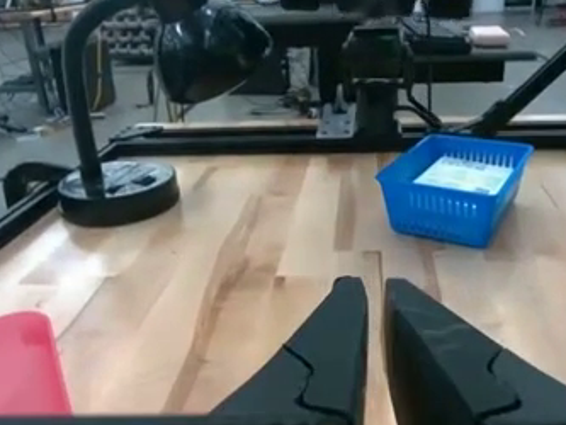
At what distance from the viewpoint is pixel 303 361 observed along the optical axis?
0.071 metres

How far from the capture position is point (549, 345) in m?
0.285

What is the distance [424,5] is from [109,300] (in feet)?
1.148

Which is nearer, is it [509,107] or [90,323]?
[90,323]

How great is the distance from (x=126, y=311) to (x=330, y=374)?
0.302m

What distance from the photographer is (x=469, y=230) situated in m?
0.373

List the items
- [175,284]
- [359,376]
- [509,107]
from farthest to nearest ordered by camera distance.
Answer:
[509,107]
[175,284]
[359,376]

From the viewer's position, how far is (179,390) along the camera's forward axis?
0.286 meters

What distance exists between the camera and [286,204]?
17.72 inches

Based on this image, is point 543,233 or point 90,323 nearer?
point 90,323

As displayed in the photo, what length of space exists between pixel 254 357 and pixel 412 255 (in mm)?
136

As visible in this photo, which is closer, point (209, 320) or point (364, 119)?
point (209, 320)

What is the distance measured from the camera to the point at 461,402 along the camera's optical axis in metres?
0.061

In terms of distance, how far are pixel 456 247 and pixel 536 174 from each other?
0.139 metres

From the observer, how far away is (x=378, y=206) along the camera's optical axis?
438 millimetres

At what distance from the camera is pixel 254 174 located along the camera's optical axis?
1.658ft

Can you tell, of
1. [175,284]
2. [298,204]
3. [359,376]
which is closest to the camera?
[359,376]

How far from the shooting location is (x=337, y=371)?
0.221 feet

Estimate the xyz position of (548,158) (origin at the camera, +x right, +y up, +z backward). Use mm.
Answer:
(243, 49, -486)

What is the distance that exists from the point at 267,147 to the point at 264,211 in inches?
5.26

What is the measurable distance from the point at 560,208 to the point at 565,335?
0.148 meters

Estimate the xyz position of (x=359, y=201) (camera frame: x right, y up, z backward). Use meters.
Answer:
(0.063, 0.009, -0.448)

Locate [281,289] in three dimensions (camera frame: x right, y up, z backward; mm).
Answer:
(0, -49, -351)
